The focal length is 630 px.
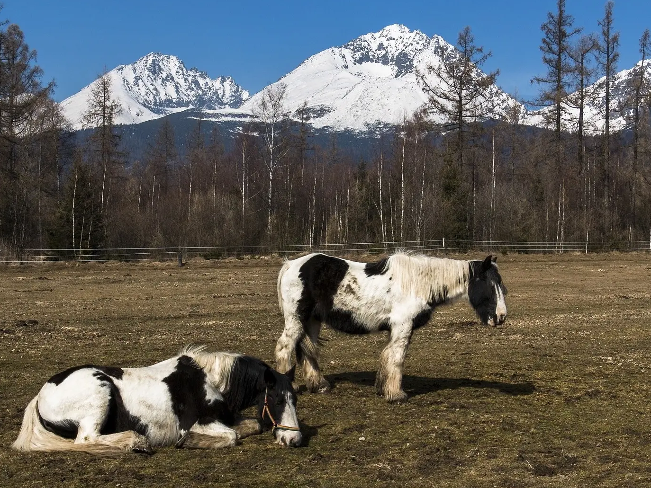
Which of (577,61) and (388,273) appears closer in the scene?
(388,273)

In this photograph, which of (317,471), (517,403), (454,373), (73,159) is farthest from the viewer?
(73,159)

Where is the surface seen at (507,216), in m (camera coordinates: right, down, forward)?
(12.10, -1.83, 41.95)

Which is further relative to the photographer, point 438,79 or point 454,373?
point 438,79

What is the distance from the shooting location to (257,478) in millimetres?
5159

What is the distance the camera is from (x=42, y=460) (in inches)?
217

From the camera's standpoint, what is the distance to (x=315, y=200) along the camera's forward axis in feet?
190

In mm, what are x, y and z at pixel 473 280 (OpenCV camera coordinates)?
(1866, 460, 7982)

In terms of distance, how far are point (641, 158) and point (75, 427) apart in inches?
2219

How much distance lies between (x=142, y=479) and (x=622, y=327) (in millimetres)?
11244

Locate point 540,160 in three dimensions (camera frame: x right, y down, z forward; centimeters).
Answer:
(1558, -605, 4562)

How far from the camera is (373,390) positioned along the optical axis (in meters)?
8.24

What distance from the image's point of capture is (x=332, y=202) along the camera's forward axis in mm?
62469

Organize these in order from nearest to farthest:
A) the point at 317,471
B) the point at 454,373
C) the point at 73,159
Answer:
the point at 317,471, the point at 454,373, the point at 73,159

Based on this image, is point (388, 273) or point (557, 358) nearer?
point (388, 273)

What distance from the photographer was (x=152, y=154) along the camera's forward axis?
77427 millimetres

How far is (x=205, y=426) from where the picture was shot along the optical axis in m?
6.02

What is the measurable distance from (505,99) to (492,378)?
4851cm

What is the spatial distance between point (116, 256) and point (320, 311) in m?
29.9

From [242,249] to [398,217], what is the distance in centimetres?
1116

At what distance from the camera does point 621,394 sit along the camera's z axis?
7.83m

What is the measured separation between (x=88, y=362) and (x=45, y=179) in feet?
127

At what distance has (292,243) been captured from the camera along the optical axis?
3923 cm
